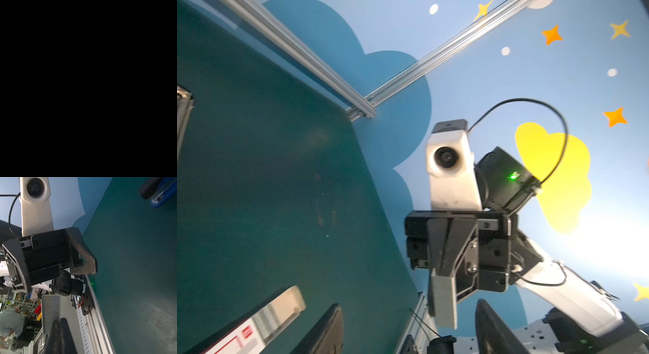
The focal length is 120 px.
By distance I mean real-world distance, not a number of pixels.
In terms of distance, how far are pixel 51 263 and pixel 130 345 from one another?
11.23 inches

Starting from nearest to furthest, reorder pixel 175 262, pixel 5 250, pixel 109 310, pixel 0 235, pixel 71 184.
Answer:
pixel 5 250 < pixel 0 235 < pixel 175 262 < pixel 109 310 < pixel 71 184

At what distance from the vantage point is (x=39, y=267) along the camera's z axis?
16.2 cm

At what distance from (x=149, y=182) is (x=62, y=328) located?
0.36m

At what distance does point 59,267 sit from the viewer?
0.588ft

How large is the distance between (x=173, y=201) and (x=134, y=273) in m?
0.18

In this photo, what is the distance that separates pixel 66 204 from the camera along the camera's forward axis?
0.62 meters

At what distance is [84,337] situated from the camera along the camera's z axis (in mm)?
483

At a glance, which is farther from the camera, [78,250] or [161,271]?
[161,271]

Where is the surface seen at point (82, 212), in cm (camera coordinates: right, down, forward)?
(-3.8, -27.5, 67.2)

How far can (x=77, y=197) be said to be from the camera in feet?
2.02

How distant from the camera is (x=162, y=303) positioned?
0.31m

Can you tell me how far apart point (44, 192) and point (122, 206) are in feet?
1.27

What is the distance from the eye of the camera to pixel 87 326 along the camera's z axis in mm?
475

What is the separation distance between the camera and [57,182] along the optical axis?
54.6cm

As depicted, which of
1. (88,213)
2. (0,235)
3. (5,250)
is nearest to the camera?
(5,250)

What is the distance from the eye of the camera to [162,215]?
13.65 inches

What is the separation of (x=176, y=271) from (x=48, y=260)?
258 millimetres

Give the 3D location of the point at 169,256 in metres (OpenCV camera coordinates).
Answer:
(0.164, -0.020, 0.313)

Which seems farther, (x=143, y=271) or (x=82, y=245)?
(x=143, y=271)

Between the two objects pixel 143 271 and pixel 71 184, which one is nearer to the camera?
pixel 143 271

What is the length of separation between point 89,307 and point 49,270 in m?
0.35

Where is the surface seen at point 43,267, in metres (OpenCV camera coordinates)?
(-0.064, 0.002, 0.167)
